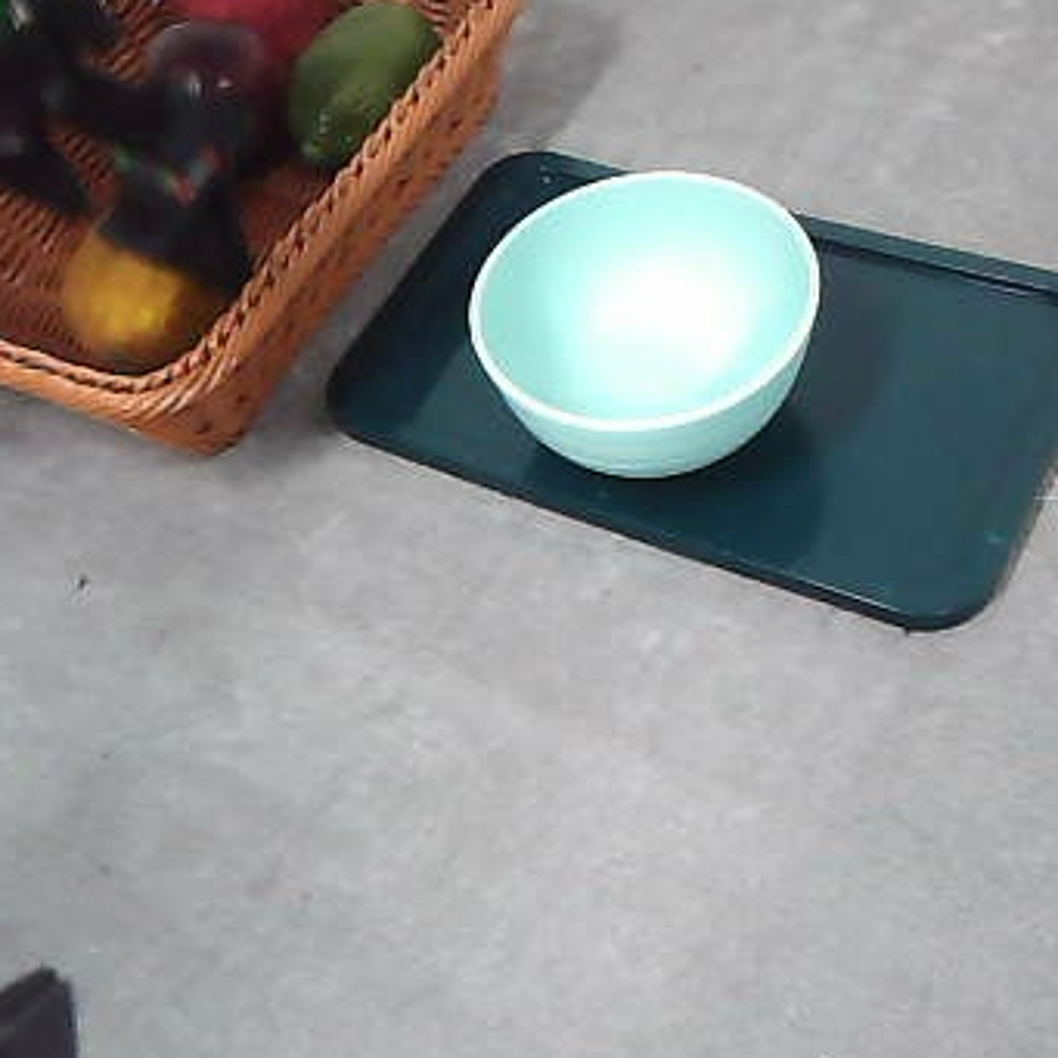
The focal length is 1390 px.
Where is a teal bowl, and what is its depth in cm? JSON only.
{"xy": [646, 305], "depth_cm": 52.5}
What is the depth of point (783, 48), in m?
0.623
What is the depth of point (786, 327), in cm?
48.5
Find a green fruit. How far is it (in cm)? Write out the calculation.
Pixel: (370, 51)
Opposite edges: (299, 141), (406, 5)
Size in the image = √((406 - 299)² + (141 - 5)²) = 173 px
Actual size ≈ 7.2 cm
Depth = focal length · actual size / size in the image = 1390 · 7.2 / 173 = 57.8 cm
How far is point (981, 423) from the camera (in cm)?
49.6
